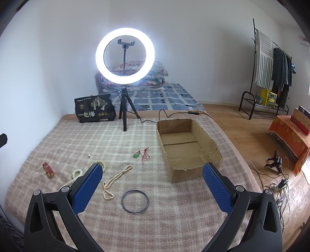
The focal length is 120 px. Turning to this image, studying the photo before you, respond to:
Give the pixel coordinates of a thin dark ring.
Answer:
(135,201)

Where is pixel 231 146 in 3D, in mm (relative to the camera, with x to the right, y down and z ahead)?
(319, 71, 405)

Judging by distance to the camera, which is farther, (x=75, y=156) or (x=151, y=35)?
(x=151, y=35)

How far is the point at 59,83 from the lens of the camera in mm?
572

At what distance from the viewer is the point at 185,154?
401mm

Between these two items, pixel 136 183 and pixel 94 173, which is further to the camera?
pixel 136 183

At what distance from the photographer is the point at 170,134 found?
19.88 inches

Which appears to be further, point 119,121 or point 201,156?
point 119,121

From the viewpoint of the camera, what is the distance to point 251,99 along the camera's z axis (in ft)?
4.91

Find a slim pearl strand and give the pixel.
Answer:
(116, 179)

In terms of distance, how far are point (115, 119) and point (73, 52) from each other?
0.68m

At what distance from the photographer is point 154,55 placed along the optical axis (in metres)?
0.42

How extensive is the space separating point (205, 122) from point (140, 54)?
1.35 meters

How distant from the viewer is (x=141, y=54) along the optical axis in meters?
1.41

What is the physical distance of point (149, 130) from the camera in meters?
0.54

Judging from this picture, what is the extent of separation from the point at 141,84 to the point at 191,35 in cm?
106.8

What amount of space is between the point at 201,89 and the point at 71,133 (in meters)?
1.77

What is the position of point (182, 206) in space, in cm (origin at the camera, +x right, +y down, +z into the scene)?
(7.3, 19.2, 24.4)

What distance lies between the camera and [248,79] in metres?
1.48
